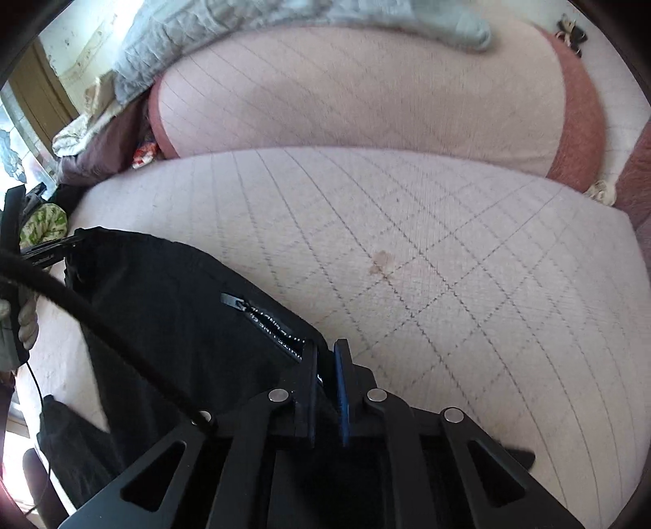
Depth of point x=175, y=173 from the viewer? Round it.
Roughly 34 cm from the viewpoint.
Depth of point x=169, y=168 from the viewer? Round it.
Roughly 36 cm from the viewpoint.
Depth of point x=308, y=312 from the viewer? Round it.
Roughly 16 cm from the viewpoint.
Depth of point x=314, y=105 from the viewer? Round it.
Roughly 26 cm from the viewpoint.
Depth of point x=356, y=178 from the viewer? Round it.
Roughly 23 cm from the viewpoint.
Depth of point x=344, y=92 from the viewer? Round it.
Roughly 23 cm from the viewpoint.
